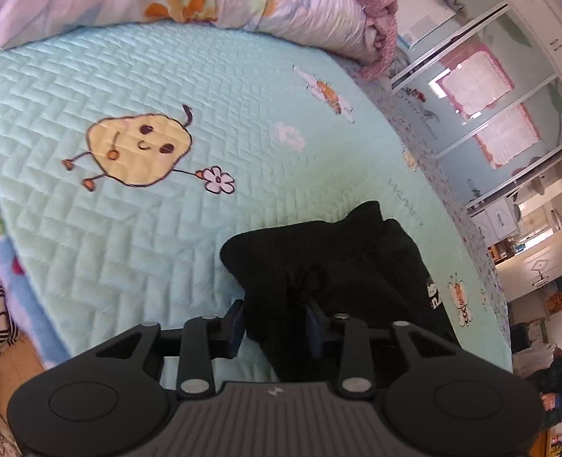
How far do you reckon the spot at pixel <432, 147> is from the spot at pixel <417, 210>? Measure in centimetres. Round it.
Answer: 189 centimetres
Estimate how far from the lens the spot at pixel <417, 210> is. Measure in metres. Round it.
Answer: 0.58 metres
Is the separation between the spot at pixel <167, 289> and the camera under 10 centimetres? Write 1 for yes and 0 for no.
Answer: 0
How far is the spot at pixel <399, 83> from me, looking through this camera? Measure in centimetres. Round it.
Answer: 192 centimetres
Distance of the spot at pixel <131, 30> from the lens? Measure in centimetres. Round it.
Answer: 24 centimetres
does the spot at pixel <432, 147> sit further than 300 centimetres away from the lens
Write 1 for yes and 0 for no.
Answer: 0
